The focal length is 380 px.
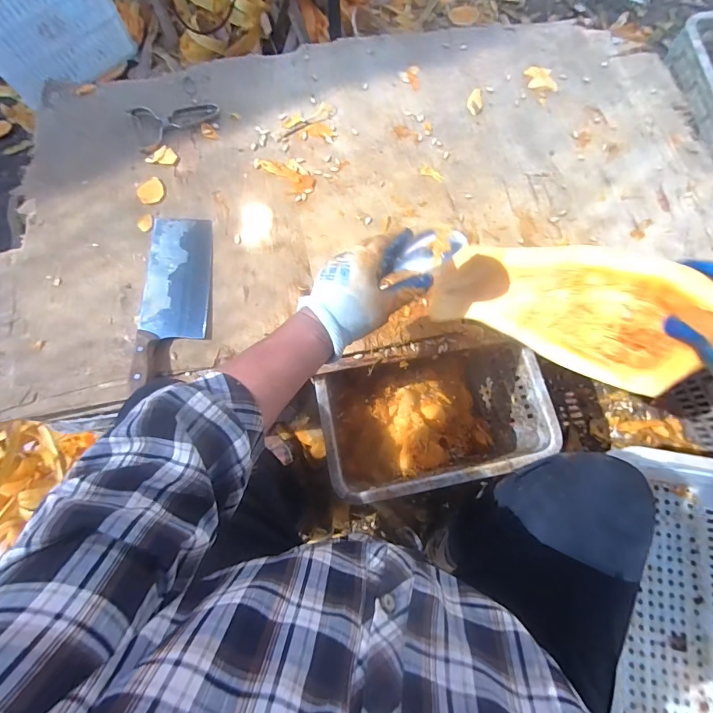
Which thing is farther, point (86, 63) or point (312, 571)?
point (86, 63)

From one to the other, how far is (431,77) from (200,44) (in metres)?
0.793

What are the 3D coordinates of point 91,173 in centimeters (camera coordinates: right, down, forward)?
(-44.1, -30.4, 63.2)

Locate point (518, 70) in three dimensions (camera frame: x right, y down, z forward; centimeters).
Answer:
(31.1, -54.9, 72.9)

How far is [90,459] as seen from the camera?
0.901 feet

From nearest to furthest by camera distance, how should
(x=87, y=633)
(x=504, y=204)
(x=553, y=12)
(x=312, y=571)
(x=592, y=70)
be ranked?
1. (x=87, y=633)
2. (x=312, y=571)
3. (x=504, y=204)
4. (x=592, y=70)
5. (x=553, y=12)

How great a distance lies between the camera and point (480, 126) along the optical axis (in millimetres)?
676

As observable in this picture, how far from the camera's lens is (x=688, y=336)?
332 millimetres

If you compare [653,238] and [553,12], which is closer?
[653,238]

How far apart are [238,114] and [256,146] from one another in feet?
0.258

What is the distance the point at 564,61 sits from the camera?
2.437ft

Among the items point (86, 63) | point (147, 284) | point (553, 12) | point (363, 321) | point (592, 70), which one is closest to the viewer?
point (363, 321)

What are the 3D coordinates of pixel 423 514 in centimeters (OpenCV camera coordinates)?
(14.0, 33.1, 79.7)

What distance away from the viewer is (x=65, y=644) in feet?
0.565

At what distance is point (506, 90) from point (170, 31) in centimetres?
112.0

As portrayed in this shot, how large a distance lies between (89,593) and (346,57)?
0.907 m

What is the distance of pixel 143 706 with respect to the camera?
0.154 metres

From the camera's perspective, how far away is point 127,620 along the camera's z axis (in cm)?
20.3

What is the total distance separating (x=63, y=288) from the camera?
585 millimetres

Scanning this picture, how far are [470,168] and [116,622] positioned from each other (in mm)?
716

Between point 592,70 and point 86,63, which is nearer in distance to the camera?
point 592,70

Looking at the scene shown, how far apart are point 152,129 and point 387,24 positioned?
93.9cm

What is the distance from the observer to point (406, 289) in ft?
1.273
